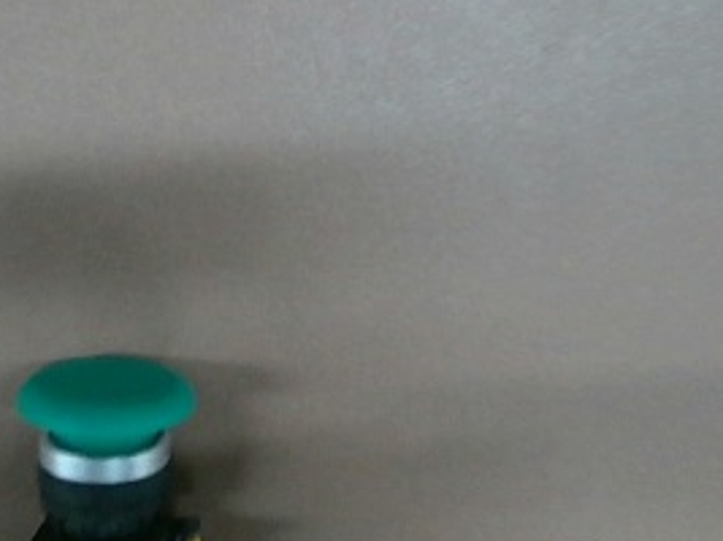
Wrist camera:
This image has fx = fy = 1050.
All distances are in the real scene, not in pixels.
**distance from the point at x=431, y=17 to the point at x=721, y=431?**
Approximately 118 millimetres.

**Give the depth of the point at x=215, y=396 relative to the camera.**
Approximately 245 millimetres.

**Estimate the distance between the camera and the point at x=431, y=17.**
Approximately 233 millimetres.

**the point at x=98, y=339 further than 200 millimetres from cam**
Yes.

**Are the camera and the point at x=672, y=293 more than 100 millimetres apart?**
Yes.

